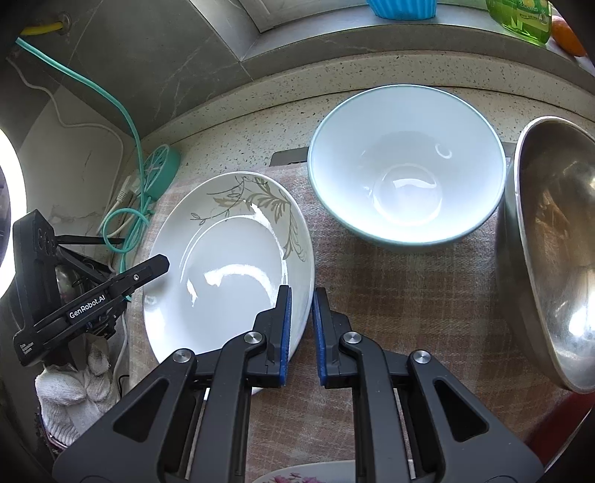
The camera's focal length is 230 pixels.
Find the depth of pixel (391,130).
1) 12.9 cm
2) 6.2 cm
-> 1
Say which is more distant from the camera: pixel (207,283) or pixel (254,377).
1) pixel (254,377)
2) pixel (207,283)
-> 2
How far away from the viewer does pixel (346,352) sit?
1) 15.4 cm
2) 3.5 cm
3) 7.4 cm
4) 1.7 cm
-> 3
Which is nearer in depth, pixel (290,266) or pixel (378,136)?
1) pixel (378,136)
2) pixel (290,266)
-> 1
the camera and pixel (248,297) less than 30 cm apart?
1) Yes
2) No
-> 1
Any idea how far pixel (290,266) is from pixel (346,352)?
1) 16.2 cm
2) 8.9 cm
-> 2
